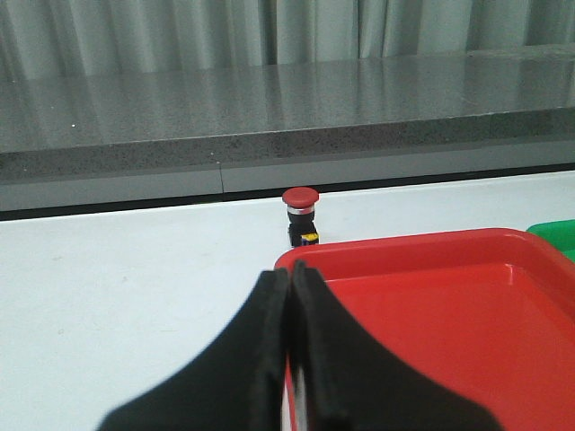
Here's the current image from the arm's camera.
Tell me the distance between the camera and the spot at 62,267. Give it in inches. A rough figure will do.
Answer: 20
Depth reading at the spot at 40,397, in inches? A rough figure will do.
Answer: 13
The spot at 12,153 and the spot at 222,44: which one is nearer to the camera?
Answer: spot at 12,153
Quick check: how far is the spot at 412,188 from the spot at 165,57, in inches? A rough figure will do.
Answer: 32
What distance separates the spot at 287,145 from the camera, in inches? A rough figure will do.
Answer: 24
